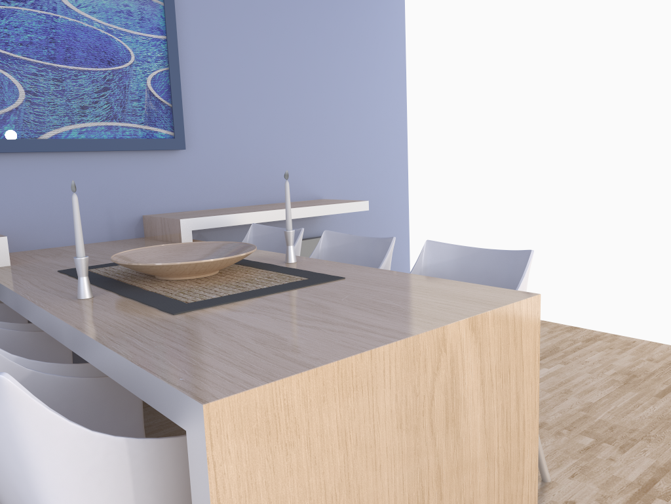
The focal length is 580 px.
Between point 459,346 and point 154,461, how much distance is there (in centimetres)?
70

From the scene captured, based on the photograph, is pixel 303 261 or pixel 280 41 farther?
pixel 280 41

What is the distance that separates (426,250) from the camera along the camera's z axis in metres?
2.14

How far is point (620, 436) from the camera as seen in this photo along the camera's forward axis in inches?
88.6

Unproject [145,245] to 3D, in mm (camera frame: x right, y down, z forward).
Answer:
(-937, -31, 2872)

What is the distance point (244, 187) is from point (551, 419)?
220cm

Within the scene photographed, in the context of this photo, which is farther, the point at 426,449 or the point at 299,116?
the point at 299,116

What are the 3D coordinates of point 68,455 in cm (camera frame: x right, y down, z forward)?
(-43, 33, 94)

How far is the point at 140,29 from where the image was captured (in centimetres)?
306

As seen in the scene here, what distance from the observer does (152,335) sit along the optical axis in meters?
1.31

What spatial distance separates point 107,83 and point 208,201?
2.81ft

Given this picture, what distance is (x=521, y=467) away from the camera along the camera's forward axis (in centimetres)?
157

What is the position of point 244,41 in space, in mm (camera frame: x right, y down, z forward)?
(-557, -1283, 3539)

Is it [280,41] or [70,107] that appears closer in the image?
[70,107]

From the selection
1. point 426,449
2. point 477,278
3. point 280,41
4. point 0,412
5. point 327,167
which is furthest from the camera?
point 327,167

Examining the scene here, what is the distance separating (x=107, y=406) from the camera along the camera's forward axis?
1423mm

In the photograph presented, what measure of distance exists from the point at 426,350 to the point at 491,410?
327mm

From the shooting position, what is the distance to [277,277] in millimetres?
1924

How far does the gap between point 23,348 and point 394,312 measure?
3.93ft

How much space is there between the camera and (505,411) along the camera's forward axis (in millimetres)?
1494

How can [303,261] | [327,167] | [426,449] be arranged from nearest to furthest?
[426,449]
[303,261]
[327,167]

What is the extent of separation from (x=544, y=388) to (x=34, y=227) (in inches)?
102

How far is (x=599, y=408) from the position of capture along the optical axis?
8.20 ft
